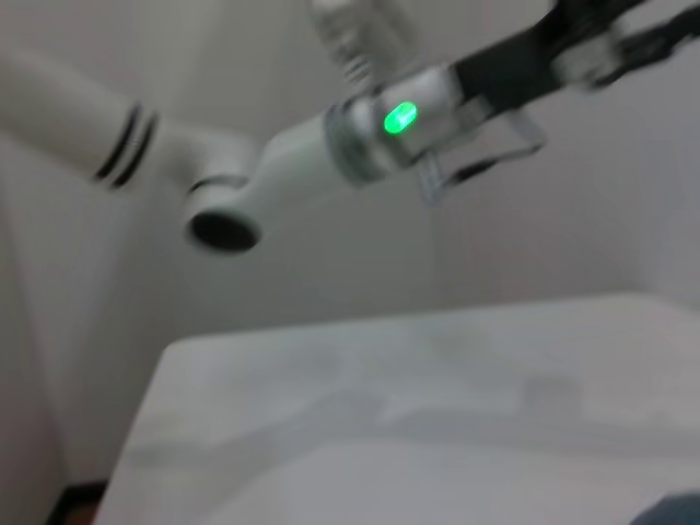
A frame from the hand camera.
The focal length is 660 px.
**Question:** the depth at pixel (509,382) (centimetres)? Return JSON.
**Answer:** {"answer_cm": 56.5}

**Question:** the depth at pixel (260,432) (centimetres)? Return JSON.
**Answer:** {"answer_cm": 50.5}

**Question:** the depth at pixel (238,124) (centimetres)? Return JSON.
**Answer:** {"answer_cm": 108.9}

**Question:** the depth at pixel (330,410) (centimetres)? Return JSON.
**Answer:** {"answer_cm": 53.6}

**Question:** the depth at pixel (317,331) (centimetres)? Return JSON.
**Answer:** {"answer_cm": 73.8}

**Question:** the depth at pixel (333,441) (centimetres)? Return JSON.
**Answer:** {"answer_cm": 48.3}

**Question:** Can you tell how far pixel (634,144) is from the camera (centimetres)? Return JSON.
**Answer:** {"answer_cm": 77.8}

